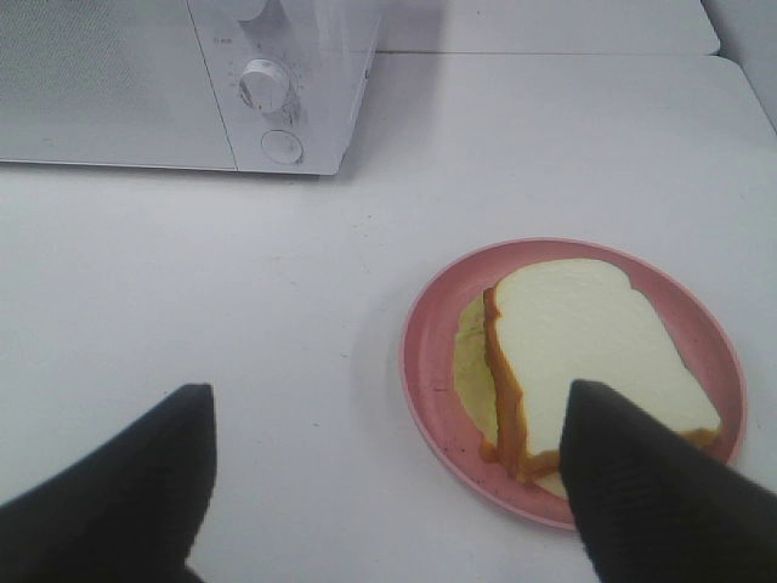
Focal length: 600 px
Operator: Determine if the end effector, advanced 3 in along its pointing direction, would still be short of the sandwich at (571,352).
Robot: yes
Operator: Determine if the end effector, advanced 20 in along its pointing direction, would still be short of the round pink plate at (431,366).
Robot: no
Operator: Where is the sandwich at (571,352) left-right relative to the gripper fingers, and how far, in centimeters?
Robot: 11.3 cm to the right
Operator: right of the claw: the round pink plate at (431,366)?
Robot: yes
